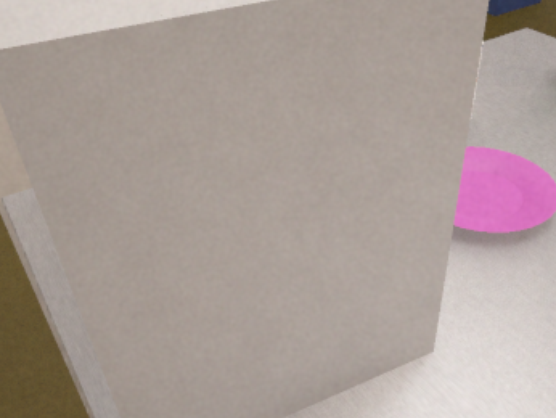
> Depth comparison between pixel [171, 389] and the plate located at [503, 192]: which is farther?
The plate located at [503, 192].
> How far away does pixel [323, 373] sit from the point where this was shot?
425 mm.
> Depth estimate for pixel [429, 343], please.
463 mm.
